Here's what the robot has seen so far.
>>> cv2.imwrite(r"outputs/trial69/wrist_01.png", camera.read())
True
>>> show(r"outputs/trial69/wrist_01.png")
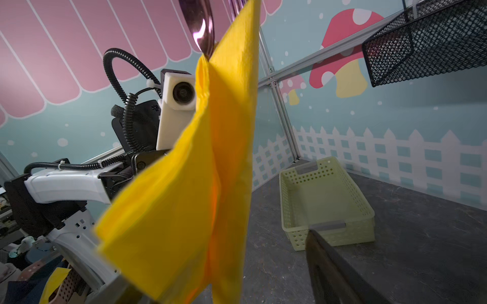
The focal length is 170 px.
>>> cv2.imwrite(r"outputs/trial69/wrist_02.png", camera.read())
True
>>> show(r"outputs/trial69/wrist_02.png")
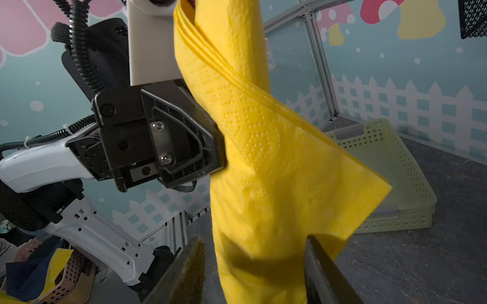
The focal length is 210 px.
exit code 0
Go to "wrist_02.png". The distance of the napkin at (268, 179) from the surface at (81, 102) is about 72.7 cm.
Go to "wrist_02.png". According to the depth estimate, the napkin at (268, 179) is 7.5 cm from the camera.
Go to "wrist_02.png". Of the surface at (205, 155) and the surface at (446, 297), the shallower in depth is the surface at (205, 155).
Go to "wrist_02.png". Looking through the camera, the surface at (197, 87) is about 8.6 cm away.
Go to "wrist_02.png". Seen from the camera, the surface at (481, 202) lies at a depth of 40.9 cm.
